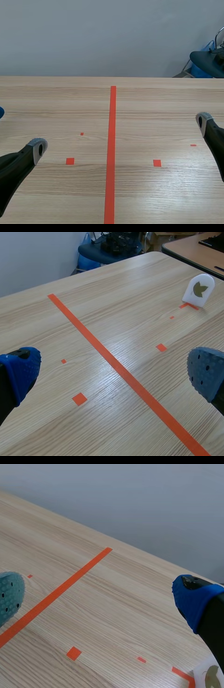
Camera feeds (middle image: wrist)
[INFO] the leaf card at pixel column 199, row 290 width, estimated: 0.062 meters
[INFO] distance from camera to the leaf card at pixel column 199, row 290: 0.499 meters
